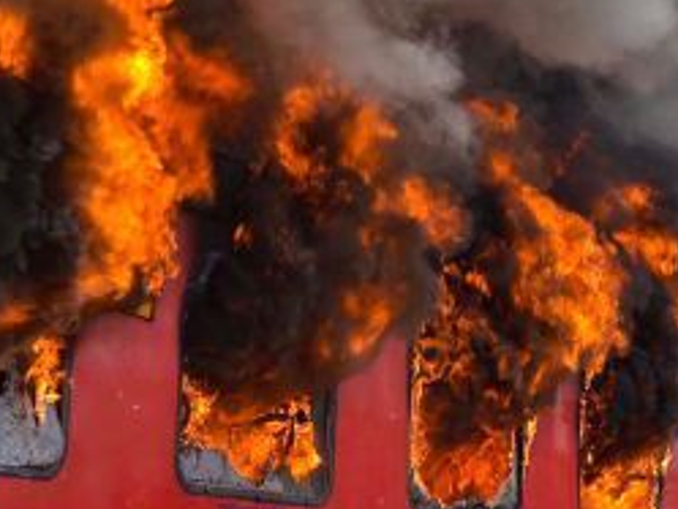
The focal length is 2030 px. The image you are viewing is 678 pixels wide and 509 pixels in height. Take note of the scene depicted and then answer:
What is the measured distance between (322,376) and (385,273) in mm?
509

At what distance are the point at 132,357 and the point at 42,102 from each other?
103 centimetres

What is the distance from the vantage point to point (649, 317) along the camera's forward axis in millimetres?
10144

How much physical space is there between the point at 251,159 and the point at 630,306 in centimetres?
288

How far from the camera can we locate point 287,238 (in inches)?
304

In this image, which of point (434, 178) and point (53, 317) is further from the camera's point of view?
point (434, 178)

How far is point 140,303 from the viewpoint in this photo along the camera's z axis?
7.09m

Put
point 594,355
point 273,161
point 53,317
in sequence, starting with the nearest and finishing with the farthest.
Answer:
point 53,317, point 273,161, point 594,355

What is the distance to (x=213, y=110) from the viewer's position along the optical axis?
7529mm

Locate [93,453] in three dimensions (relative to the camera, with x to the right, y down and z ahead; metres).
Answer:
(-0.81, 0.66, 6.84)

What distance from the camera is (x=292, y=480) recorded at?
7.85m

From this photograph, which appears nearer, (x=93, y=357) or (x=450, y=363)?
(x=93, y=357)

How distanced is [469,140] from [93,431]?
2472 mm

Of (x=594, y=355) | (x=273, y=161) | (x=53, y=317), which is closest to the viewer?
(x=53, y=317)

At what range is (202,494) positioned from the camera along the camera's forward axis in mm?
7350

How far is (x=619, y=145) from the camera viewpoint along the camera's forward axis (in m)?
10.1

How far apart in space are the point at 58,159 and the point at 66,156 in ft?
0.09

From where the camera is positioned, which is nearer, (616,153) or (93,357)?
(93,357)

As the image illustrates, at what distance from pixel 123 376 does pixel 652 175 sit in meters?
4.14

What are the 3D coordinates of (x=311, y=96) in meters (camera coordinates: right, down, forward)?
(-0.10, -0.61, 7.90)

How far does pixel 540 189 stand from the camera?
950 centimetres

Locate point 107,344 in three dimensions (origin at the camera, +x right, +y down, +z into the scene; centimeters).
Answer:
(-78, 30, 698)

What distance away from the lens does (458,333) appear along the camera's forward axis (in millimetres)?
9074
